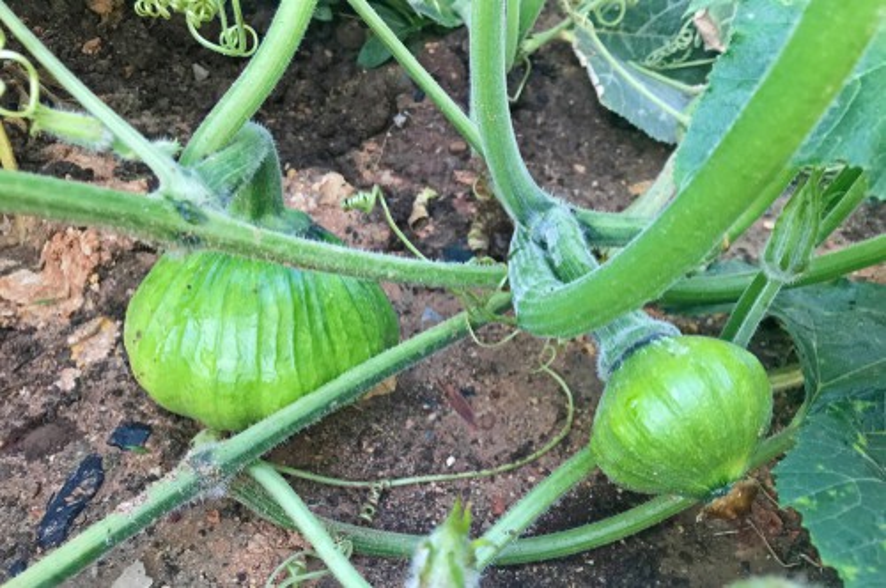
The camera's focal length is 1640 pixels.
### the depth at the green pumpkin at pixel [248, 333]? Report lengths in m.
Roughly 0.783 meters.

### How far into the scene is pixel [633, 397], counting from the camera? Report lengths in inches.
Roughly 26.9 inches.

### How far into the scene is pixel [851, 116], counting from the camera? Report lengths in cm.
Roughly 61.1 centimeters.

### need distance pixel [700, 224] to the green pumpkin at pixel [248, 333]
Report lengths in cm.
Roughly 28.0 centimeters.

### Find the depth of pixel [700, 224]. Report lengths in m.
Roughly 0.576 meters.

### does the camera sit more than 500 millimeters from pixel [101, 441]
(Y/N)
Y.

